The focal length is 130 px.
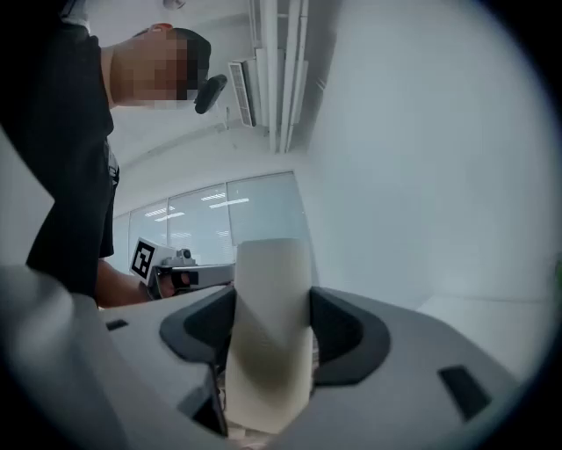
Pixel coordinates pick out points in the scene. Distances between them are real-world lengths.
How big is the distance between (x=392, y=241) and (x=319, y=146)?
4.745ft

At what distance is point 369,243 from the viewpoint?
1031 millimetres

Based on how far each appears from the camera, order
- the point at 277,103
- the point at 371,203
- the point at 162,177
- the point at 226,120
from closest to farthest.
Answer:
the point at 371,203 < the point at 277,103 < the point at 226,120 < the point at 162,177

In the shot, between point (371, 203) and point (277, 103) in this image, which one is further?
point (277, 103)

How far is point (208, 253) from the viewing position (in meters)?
1.761

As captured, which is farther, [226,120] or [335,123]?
[226,120]

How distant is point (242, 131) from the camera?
2.194 meters

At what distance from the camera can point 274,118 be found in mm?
1433

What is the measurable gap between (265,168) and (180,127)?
179.5 cm

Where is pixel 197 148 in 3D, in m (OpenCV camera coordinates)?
(-1.606, -1.463, 2.119)

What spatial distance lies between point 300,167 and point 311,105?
935mm

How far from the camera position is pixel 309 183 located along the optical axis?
1.962 m

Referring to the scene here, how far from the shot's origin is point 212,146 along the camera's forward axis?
2.121 m

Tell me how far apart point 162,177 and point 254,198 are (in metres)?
1.952

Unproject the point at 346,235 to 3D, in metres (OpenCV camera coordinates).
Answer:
(0.750, 0.129, 1.412)

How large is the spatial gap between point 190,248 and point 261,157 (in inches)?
71.73

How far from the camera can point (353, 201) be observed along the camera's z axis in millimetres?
1172

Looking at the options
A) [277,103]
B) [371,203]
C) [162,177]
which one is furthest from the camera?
[162,177]

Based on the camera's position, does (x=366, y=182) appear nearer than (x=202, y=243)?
Yes

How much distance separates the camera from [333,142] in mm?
1253

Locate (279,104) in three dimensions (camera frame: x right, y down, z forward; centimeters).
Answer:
(-0.7, -146.2, 130.0)

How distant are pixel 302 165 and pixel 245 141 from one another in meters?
1.133

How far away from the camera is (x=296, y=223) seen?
6.088 feet
